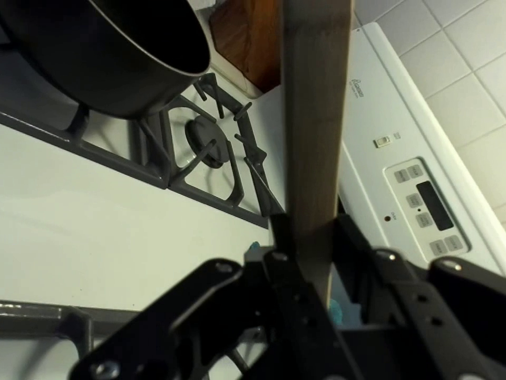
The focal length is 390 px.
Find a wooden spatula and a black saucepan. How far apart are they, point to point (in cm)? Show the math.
Wooden spatula: at (317, 132), depth ≈ 13.4 cm
Black saucepan: at (106, 55), depth ≈ 29.3 cm
Difference in the image plane ≈ 15.4 cm
Depth difference = 29.3 - 13.4 = 15.9 cm
Straight-line distance = sqrt(difference in the image plane^2 + depth difference^2) = sqrt(15.4^2 + 15.9^2) = 22.1 cm
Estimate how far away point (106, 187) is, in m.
0.360
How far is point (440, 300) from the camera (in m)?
0.098
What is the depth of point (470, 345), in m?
0.079
